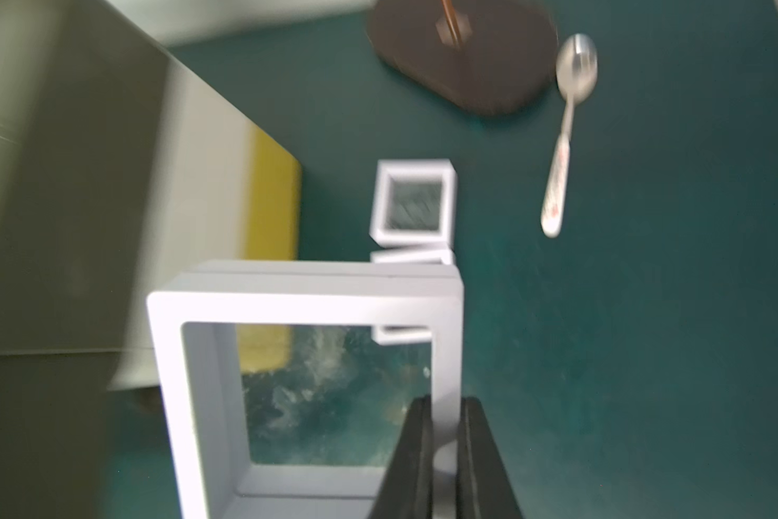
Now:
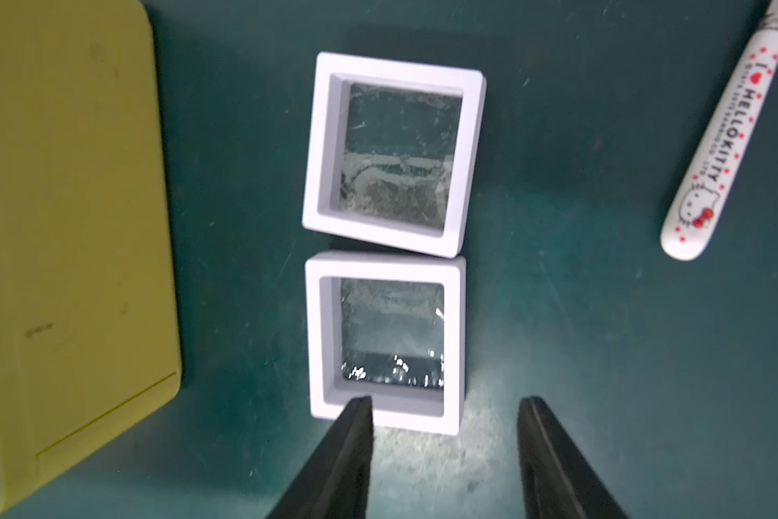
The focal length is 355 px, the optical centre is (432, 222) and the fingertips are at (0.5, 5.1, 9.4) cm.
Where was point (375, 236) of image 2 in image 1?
[408, 237]
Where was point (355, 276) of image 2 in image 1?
[396, 259]
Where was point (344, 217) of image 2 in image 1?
[393, 232]
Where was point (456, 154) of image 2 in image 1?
[444, 199]
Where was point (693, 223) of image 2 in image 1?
[550, 214]
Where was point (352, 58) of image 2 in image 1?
[396, 165]
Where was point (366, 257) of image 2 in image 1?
[403, 250]
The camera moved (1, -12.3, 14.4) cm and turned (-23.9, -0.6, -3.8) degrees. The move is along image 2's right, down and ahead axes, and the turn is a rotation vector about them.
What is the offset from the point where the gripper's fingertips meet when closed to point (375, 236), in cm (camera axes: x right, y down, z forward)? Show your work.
Same point in image 1: (408, 237)
Lens distortion: small
Corrected for the turn = (408, 237) rotated by (23.9, 0.6, 3.8) degrees = (414, 81)
Shift in y = 81 − 236 = -155 px
Pixels from centre = 81 − 222 = -141 px
Depth = (focal length × move down − pixels from centre × move ahead) ÷ shift = (355 × (-12.3) − (-141) × 14.4) ÷ (-155) = (-4366.5 − (-2030.4)) ÷ (-155) = -2336.1 ÷ (-155) = 15.1 cm
Right of the camera = (x − centre x) × depth ÷ focal length = (375 − 432) × 15.1 ÷ 355 = -2.4 cm
Down from the camera = (y − centre y) × depth ÷ focal length = (236 − 222) × 15.1 ÷ 355 = 0.6 cm
From the fingertips = (right, down, depth) − fingertips = (-2.4, 0.6, 15.1) − (0.5, 5.1, 9.4) = (-2.9, -4.5, 5.7) cm
Is that point where the fingertips would close? no
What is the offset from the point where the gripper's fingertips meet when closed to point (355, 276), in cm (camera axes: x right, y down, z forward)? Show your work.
Same point in image 1: (396, 259)
Lens distortion: small
Corrected for the turn = (396, 259) rotated by (23.9, 0.6, 3.8) degrees = (401, 105)
Shift in y = 105 − 276 = -171 px
Pixels from centre = 105 − 222 = -117 px
Depth = (focal length × move down − pixels from centre × move ahead) ÷ shift = (355 × (-12.3) − (-117) × 14.4) ÷ (-171) = (-4366.5 − (-1684.8)) ÷ (-171) = -2681.7 ÷ (-171) = 15.7 cm
Right of the camera ≈ -3.4 cm
Down from the camera ≈ 2.2 cm
From the fingertips = (right, down, depth) − fingertips = (-3.4, 2.2, 15.7) − (0.5, 5.1, 9.4) = (-3.9, -2.9, 6.3) cm
Is that point where the fingertips would close? no
